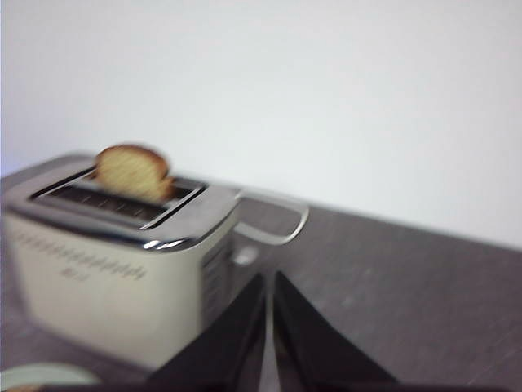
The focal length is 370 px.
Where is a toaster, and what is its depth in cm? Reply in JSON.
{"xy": [124, 275], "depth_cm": 36.0}
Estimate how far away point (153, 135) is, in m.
0.920
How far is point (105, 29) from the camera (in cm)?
83.2
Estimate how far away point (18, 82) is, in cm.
101.0
